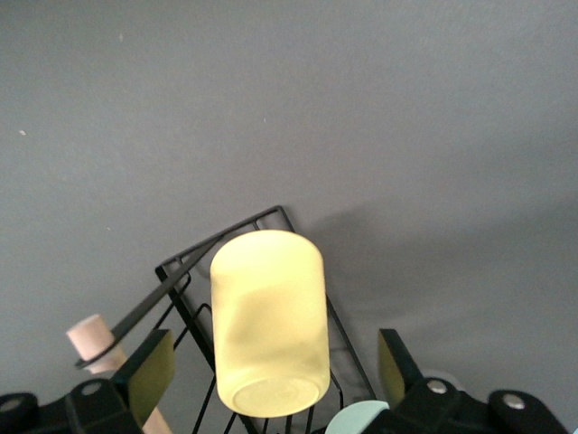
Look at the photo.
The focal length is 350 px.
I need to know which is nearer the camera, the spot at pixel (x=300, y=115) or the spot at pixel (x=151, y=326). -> Looks like the spot at pixel (x=300, y=115).
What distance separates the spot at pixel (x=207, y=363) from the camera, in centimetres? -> Its depth is about 35 cm.
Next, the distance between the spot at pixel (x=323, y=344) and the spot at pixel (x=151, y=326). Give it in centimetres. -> Approximately 22 cm.
